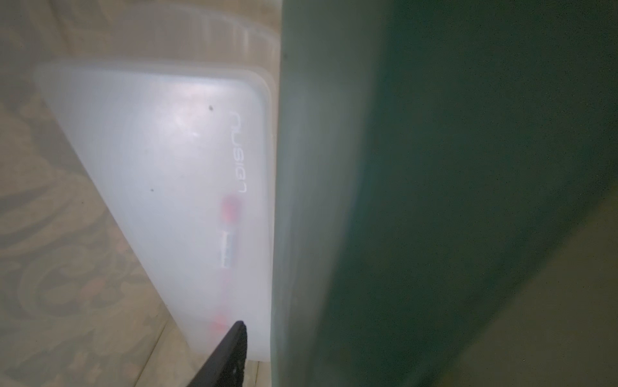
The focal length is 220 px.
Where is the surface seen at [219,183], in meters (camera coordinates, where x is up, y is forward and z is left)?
(0.004, 0.089, 0.037)

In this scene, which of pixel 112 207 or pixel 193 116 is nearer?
pixel 193 116

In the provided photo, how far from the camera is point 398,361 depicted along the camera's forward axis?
6.5cm

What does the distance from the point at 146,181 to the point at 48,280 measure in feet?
0.351

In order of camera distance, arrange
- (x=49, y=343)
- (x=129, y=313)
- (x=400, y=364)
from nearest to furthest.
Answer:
1. (x=400, y=364)
2. (x=49, y=343)
3. (x=129, y=313)

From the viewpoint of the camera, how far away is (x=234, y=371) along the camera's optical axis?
0.071m

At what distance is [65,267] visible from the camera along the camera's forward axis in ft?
0.423

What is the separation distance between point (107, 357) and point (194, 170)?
18.1 centimetres

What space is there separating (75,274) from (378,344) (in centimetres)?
18.7

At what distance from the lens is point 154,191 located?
9.3 centimetres

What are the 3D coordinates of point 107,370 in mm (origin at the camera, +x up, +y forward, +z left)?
(-128, 157, 156)

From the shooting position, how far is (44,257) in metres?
0.120

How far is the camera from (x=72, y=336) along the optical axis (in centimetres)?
13.5

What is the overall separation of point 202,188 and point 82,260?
0.123 meters

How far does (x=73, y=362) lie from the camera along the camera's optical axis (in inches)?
5.36

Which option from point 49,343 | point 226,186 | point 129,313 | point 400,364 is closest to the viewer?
point 400,364

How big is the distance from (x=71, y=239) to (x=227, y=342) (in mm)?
135

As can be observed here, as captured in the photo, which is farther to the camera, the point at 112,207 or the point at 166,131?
the point at 112,207

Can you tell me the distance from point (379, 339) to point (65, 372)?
0.206m

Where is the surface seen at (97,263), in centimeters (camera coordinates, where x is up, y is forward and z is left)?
(-4.6, 14.5, 14.9)

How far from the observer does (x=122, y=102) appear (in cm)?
7.4

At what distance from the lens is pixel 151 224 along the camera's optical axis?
102 millimetres
